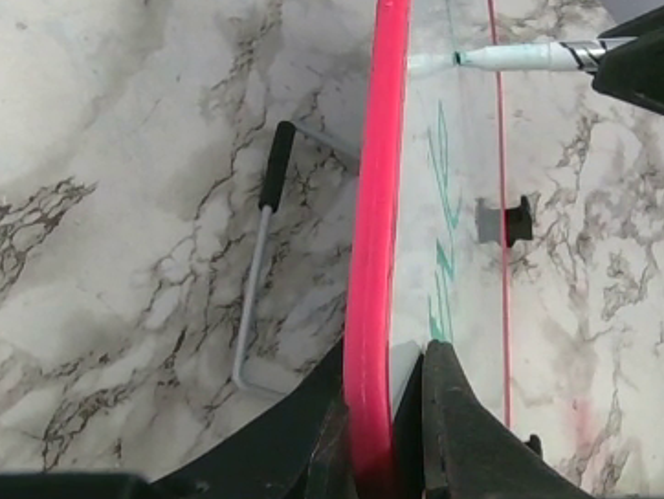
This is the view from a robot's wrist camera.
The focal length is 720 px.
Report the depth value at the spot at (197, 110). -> Estimated at 37.2 cm.
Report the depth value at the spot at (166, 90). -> Estimated at 36.7 cm.
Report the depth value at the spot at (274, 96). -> Estimated at 40.4 cm.
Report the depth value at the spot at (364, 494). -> Estimated at 10.5 cm.
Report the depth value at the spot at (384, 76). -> Estimated at 13.6 cm.
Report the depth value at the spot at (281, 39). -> Estimated at 42.6 cm.
